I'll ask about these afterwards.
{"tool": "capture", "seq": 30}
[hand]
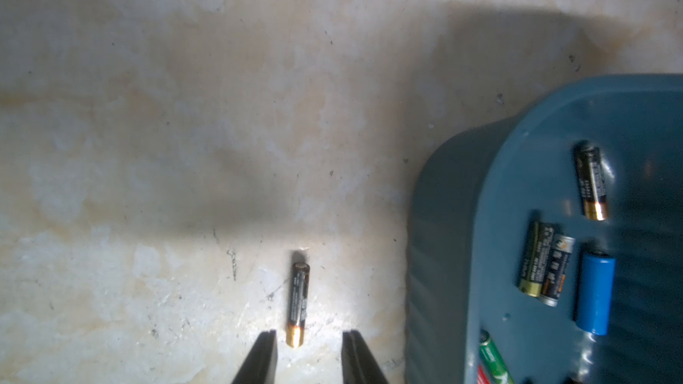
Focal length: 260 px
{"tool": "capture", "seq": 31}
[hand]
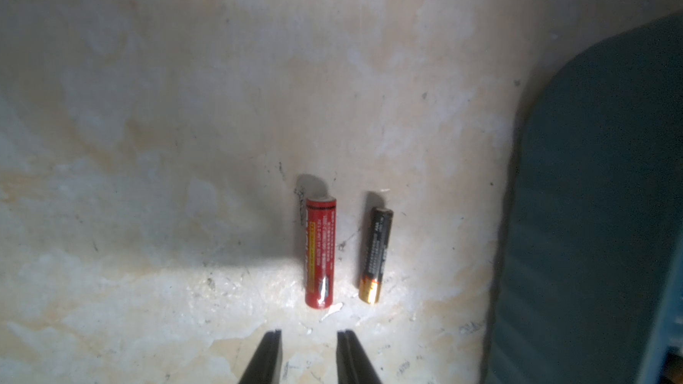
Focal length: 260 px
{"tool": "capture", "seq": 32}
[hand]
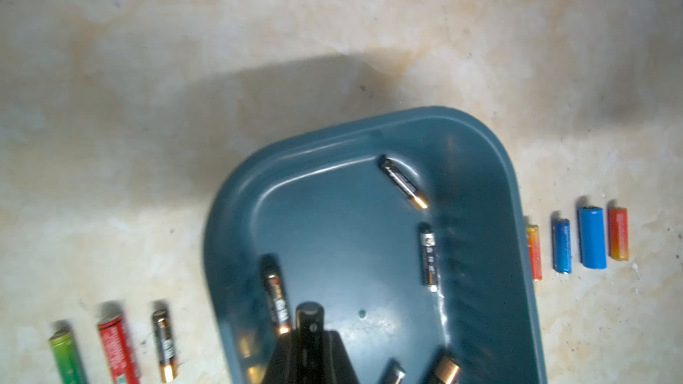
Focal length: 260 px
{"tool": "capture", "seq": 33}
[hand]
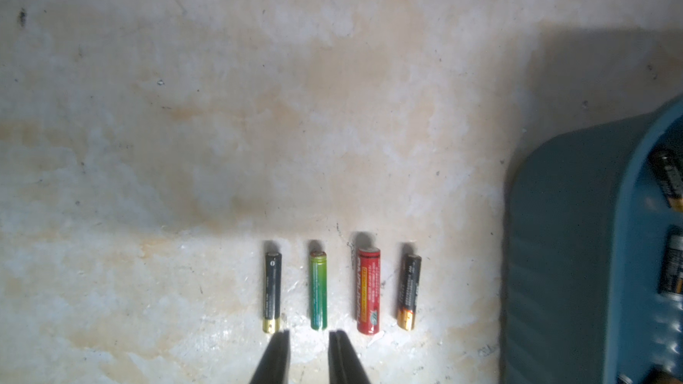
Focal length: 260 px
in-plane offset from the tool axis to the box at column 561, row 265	12.1 cm right, 0.3 cm up.
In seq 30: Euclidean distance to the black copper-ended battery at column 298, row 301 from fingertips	4.5 cm.
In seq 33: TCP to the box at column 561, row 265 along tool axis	3.6 cm.
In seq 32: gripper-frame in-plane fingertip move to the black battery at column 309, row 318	0.2 cm left, 1.7 cm up.
